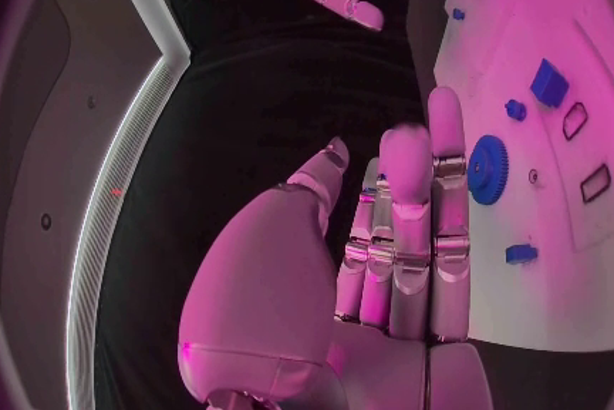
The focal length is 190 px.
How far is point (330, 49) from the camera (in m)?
0.953
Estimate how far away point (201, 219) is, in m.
0.714
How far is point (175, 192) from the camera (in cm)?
78.9
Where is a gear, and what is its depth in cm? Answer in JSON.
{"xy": [486, 170], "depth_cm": 15.3}
